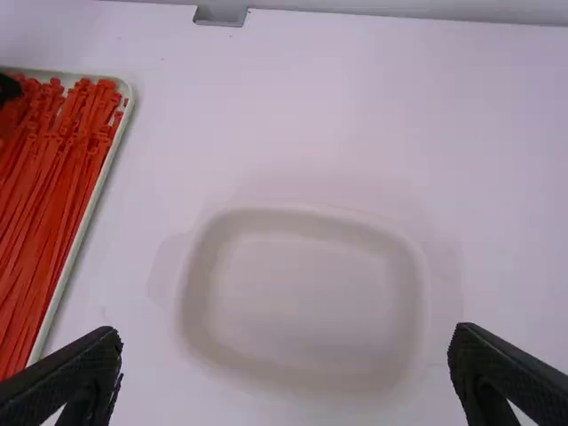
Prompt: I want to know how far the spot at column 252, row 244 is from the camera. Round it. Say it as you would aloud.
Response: Thirty-two centimetres.

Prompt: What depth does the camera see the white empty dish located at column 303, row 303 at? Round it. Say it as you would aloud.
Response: Thirty centimetres.

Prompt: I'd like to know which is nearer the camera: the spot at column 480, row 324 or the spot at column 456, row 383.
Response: The spot at column 456, row 383.

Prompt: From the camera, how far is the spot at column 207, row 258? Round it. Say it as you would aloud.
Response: Thirty centimetres.

